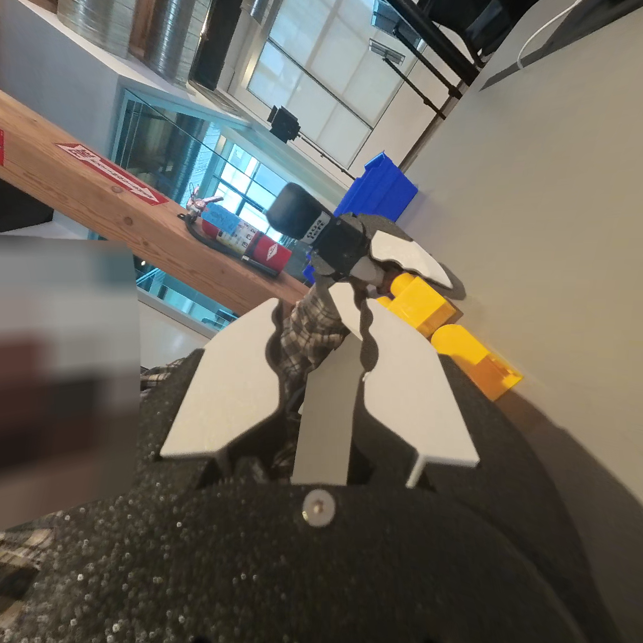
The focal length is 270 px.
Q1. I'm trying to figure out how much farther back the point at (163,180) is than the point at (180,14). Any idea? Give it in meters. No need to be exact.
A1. 1.5 m

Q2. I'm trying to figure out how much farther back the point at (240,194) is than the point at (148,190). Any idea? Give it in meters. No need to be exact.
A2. 3.7 m

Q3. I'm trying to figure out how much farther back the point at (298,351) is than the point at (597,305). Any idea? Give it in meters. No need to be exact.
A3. 0.3 m

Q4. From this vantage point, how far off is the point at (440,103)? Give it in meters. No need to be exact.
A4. 4.1 m

